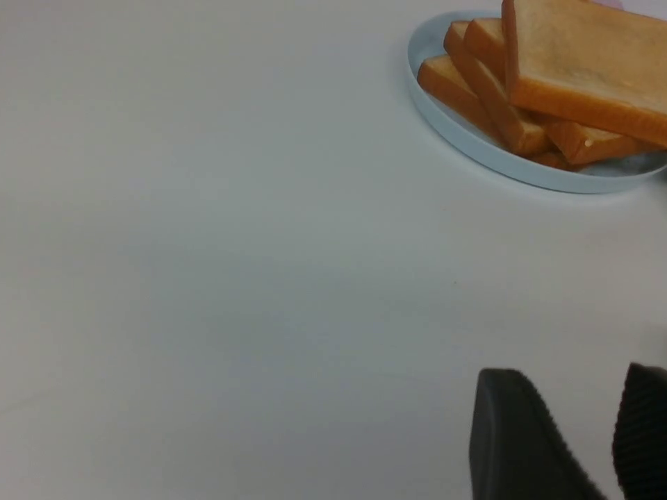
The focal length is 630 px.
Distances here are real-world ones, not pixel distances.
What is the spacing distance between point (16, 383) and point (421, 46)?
0.328 meters

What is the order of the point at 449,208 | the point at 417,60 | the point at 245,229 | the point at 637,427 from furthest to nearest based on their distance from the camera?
1. the point at 417,60
2. the point at 449,208
3. the point at 245,229
4. the point at 637,427

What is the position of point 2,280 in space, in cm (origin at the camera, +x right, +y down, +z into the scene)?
(-12.9, 1.2, 24.5)

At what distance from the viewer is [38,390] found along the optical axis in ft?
0.715

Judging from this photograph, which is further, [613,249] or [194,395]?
[613,249]

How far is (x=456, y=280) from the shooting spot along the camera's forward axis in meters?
0.300

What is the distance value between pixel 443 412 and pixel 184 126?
199mm

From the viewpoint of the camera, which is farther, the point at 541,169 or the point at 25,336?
the point at 541,169

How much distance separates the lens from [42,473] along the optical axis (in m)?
0.200

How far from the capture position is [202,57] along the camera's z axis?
0.384 m

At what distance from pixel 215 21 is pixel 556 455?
0.390m

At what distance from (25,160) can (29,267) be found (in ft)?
0.217

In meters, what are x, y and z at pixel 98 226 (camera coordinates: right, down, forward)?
(-0.103, -0.010, 0.274)

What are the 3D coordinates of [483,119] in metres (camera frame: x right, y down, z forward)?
(0.092, -0.080, 0.386)

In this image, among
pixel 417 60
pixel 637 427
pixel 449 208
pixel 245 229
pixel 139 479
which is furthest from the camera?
pixel 417 60

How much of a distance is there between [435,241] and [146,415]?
164 millimetres

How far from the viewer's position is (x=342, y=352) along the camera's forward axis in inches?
10.12

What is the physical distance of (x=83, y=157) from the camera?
0.302 m

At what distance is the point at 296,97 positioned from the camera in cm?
37.6

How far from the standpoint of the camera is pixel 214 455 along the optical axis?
21.6cm

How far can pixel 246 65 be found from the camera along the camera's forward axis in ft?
1.273

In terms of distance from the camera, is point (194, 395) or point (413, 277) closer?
point (194, 395)

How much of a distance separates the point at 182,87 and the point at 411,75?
13.9 centimetres
